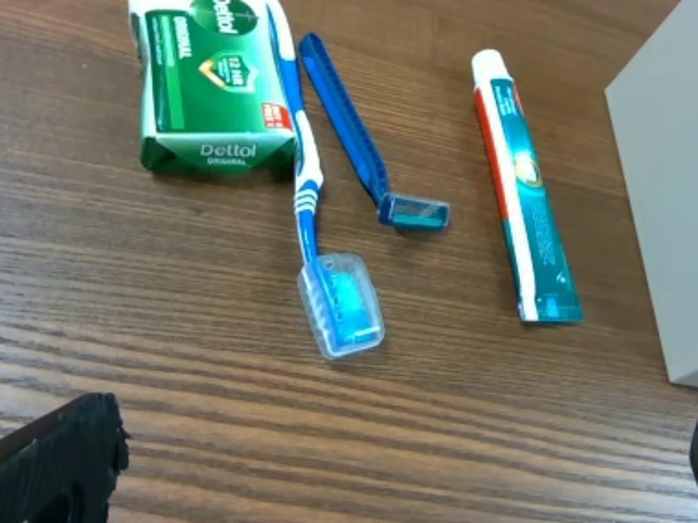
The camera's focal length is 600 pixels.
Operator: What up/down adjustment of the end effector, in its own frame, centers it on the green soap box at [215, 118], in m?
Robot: Up by 0.007 meters
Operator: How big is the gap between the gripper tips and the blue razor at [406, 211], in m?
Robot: 0.154 meters
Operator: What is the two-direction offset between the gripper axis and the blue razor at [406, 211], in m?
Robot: Left by 0.001 meters, then down by 0.036 meters
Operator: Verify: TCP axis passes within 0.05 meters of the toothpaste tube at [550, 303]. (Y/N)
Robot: N
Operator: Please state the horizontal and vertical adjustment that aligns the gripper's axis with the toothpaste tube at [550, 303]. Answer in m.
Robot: Right by 0.058 meters, then down by 0.071 meters
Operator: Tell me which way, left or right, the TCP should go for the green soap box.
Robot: Left
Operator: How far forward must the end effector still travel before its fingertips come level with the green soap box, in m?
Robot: 0.139 meters
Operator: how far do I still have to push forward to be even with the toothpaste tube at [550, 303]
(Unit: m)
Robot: 0.136 meters
